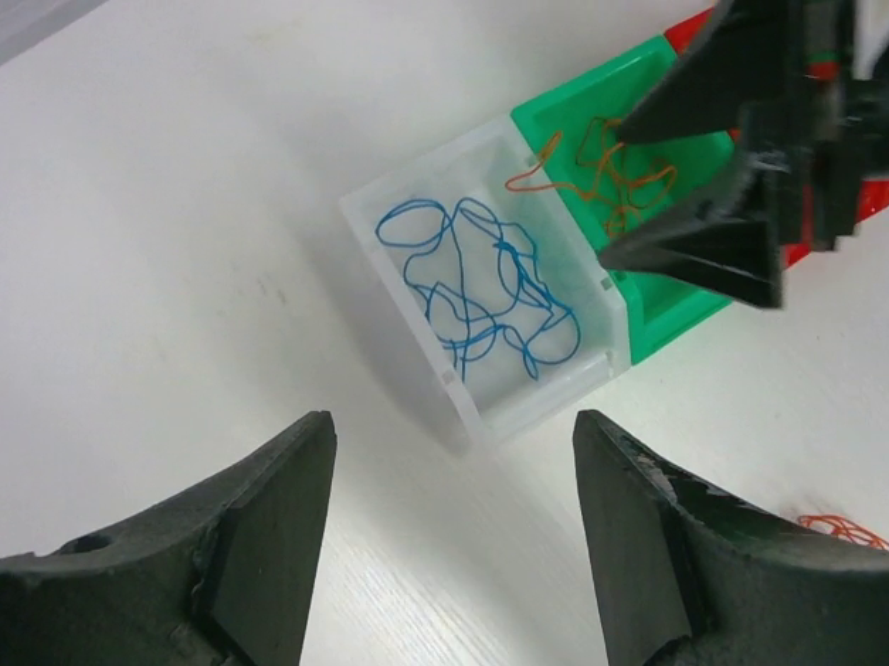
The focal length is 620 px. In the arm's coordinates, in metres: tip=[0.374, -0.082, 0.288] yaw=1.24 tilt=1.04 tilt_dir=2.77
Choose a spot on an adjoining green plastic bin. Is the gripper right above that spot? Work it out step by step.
Adjoining green plastic bin: at (669, 305)
Where the gripper would land: (429, 433)
Error right in the image ≈ 0.161 m
Error up in the image ≈ 0.084 m
Image right, in the arm's axes = (cos(yaw), sin(yaw)) = (cos(1.24), sin(1.24)) = (0.325, 0.946)
Image up, in the arm's axes = (-sin(yaw), cos(yaw)) = (-0.946, 0.325)
Move = error right × image right + error up × image up = 0.161 × (0.325, 0.946) + 0.084 × (-0.946, 0.325) = (-0.027, 0.180) m
Target = tip + move = (0.374, -0.082) + (-0.027, 0.180) = (0.347, 0.098) m
Distance to move = √((-0.027)² + 0.180²) = 0.182 m
Lined up (within 0.02 m)? 0.182 ≥ 0.02, so no
